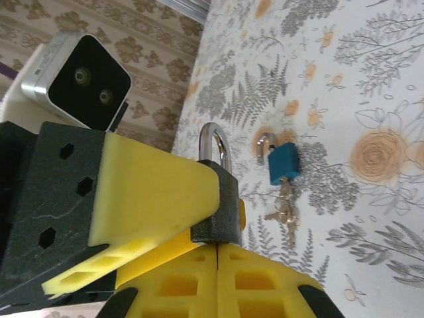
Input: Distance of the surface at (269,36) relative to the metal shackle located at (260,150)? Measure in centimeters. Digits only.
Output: 17.5
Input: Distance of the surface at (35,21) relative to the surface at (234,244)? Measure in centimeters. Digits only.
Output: 71.5
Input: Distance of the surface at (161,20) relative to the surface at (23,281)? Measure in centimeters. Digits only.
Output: 75.3
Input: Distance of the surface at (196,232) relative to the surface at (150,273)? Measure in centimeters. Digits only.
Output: 2.0
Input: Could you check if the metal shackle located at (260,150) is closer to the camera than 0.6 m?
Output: yes
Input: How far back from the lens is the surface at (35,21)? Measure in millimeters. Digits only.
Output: 574
